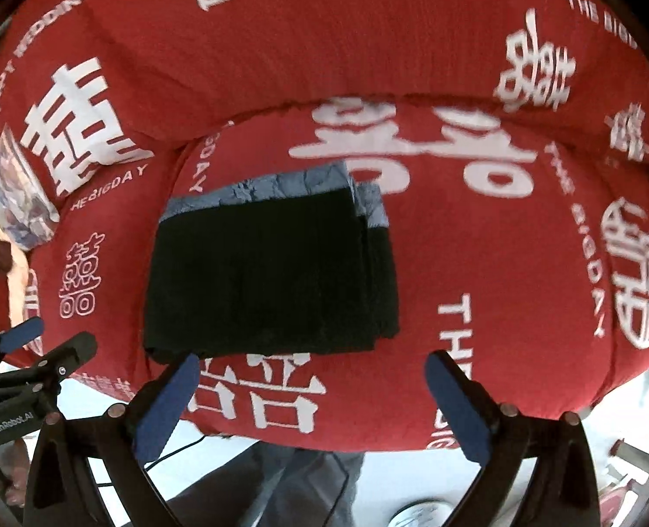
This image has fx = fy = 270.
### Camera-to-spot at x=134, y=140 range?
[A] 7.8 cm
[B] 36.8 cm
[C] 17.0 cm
B

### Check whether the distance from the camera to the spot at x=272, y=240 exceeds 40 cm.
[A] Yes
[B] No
B

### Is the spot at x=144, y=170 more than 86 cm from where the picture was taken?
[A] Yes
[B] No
B

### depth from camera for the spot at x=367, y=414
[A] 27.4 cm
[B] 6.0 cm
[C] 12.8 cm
A

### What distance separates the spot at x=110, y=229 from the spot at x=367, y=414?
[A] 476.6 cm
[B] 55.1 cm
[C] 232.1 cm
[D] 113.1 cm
B

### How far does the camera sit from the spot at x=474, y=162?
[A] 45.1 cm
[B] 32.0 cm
B

